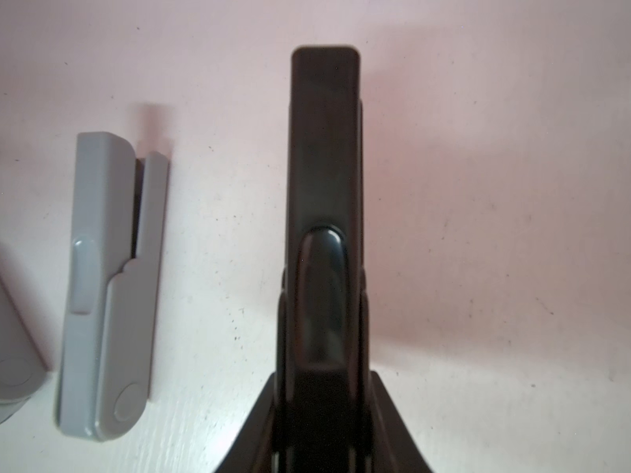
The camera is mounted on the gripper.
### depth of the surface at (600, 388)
113 mm or so.

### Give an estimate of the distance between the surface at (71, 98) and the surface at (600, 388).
Around 332 mm, point to point.

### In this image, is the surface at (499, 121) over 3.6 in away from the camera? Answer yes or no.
Yes.

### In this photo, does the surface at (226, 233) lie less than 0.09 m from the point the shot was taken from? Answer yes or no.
No.

